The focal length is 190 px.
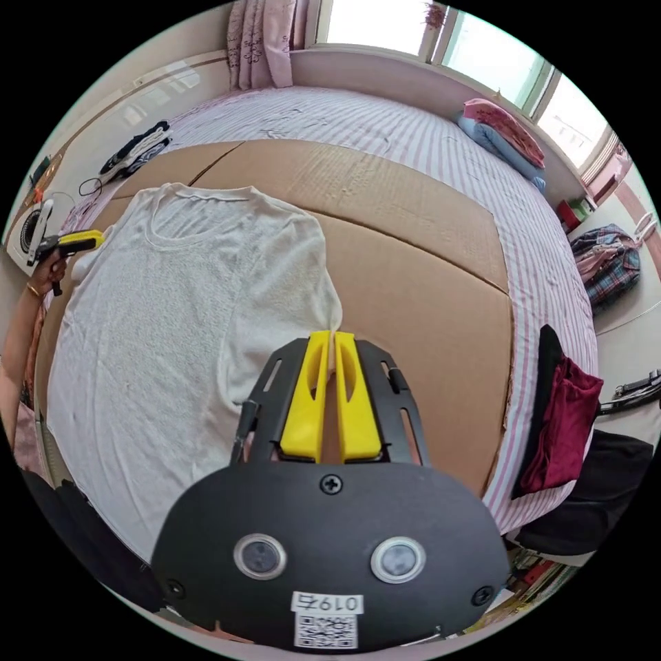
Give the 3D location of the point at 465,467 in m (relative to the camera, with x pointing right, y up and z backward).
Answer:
(0.172, -0.167, -0.175)

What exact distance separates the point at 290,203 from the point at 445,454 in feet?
1.354

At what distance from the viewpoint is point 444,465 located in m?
0.176

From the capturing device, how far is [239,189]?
0.874 feet

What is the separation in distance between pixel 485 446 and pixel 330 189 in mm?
458

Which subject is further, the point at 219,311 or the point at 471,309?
the point at 471,309

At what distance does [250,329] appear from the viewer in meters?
0.199

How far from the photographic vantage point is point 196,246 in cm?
22.4

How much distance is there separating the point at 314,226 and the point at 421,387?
0.245 metres

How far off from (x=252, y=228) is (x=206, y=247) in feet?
0.236

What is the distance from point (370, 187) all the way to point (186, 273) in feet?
1.088

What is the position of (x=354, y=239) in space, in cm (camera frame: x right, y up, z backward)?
(3.4, 13.3, -24.8)

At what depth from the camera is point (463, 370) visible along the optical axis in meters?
0.209

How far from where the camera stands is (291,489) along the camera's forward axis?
0.139 ft

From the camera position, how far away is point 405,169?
1.038 ft

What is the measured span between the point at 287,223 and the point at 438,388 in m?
0.288

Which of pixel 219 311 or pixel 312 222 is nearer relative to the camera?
pixel 219 311

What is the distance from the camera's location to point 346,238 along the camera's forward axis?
24.8 cm

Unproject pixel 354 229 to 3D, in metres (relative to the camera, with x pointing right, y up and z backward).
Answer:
(0.034, 0.153, -0.253)

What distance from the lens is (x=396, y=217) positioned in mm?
268

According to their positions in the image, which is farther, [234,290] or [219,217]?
[219,217]
